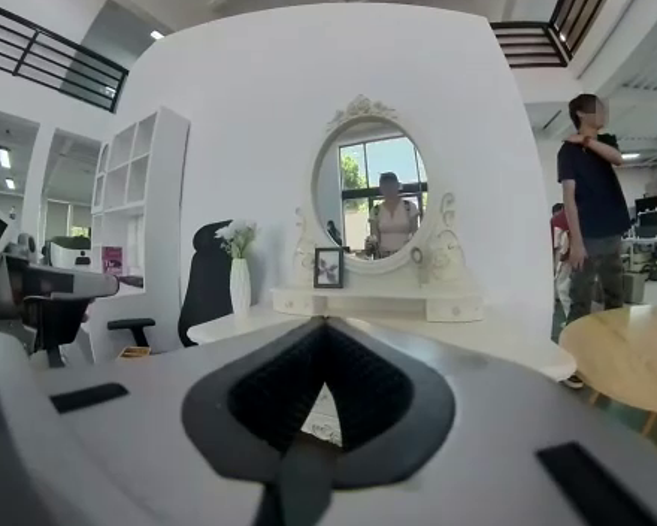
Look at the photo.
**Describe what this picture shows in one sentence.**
A gripper points toward a white vanity with an ornate mirror in a bright, open room with office chairs, shelves, a round wooden table and a person standing on the right.

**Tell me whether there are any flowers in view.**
Yes, there are white flowers in view.

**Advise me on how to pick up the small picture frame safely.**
Grip it gently by its side edges and lift it straight up, keeping clear of the mirror behind it.

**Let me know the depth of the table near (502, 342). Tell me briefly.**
It's 0.495 metres away.

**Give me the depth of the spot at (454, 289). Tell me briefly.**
Around 0.733 metres.

